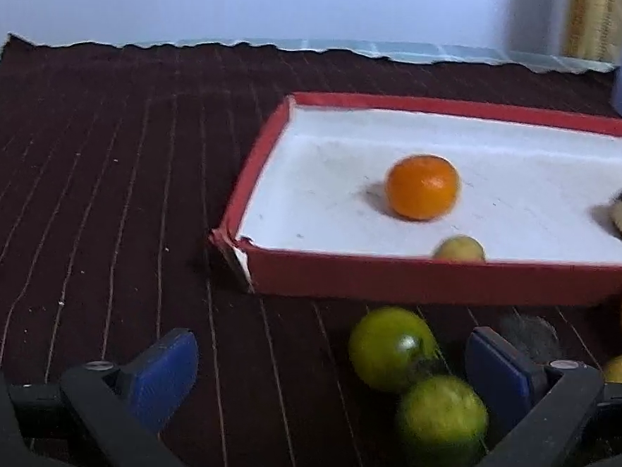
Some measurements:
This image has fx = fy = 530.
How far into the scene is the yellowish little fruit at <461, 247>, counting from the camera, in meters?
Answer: Its depth is about 0.247m.
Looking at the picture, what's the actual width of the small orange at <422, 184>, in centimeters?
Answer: It's about 4.3cm across.
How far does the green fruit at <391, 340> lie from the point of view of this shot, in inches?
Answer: The camera is 7.7in from the green fruit at <391, 340>.
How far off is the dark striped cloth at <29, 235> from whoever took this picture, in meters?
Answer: Estimated at 0.282m.
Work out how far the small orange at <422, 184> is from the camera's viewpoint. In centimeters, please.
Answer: Depth: 30.0cm.
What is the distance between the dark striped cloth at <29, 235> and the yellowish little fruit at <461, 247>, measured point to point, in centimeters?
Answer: Roughly 24.7cm.
